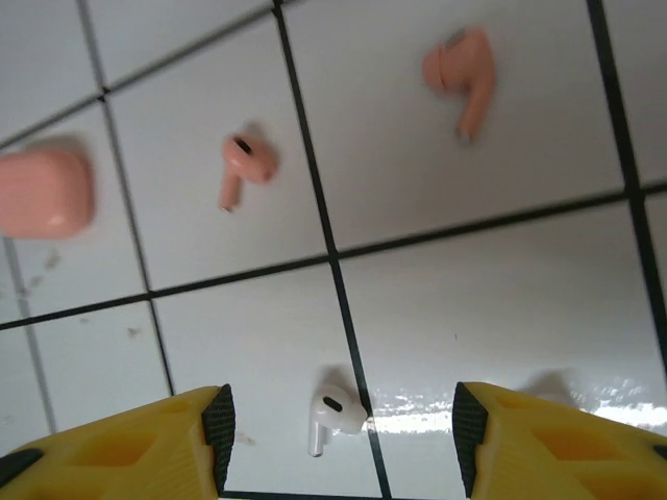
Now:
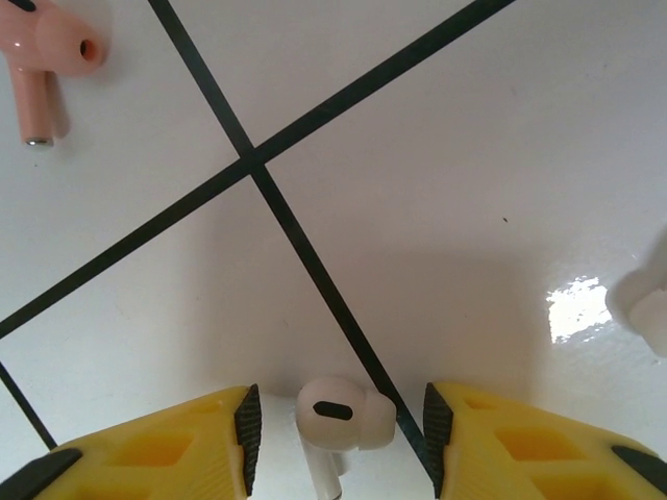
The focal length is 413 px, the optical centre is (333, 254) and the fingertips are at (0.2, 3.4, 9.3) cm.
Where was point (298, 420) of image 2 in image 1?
[312, 402]
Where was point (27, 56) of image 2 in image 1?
[237, 172]
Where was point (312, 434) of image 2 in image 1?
[316, 412]
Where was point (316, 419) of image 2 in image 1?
[322, 404]
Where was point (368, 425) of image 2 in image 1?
[348, 419]
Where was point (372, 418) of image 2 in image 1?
[352, 416]
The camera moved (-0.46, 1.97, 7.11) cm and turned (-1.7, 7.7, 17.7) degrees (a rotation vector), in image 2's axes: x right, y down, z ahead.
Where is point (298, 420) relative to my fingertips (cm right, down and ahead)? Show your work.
In image 1: (312, 402)
Lens distortion: small
With the camera's turn undone = (312, 402) rotated by (1.7, -7.7, -17.7) degrees = (301, 398)
Disparity in y = 398 - 420 = -22 px
Pixels from centre = 398 - 254 = 144 px
Depth = (focal length * move down - pixels from centre * move ahead) / disparity = (413 * 1.97 - 144 * 7.11) / (-22) = (813.61 - 1023.84) / (-22) = -210.23 / (-22) = 9.6 cm
Right of the camera = (x - centre x) * depth / focal length = (298 - 333) * 9.6 / 413 = -0.8 cm
Down from the camera = (y - centre y) * depth / focal length = (420 - 254) * 9.6 / 413 = 3.9 cm
From the fingertips = (right, down, depth) - fingertips = (-0.8, 3.9, 9.6) - (0.2, 3.4, 9.3) = (-1.0, 0.5, 0.3) cm
Between the fingers? yes
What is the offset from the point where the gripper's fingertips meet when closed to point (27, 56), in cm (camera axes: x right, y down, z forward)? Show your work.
In image 1: (237, 172)
Lens distortion: small
With the camera's turn undone = (237, 172) rotated by (1.7, -7.7, -17.7) degrees = (153, 199)
Disparity in y = 199 - 56 = 143 px
Pixels from centre = 199 - 254 = -55 px
Depth = (focal length * move down - pixels from centre * move ahead) / disparity = (413 * 1.97 - (-55) * 7.11) / 143 = (813.61 - (-391.05)) / 143 = 1204.66 / 143 = 8.4 cm
Right of the camera = (x - centre x) * depth / focal length = (27 - 333) * 8.4 / 413 = -6.2 cm
Down from the camera = (y - centre y) * depth / focal length = (56 - 254) * 8.4 / 413 = -4.0 cm
From the fingertips = (right, down, depth) - fingertips = (-6.2, -4.0, 8.4) - (0.2, 3.4, 9.3) = (-6.4, -7.4, -0.9) cm
Between the fingers? no
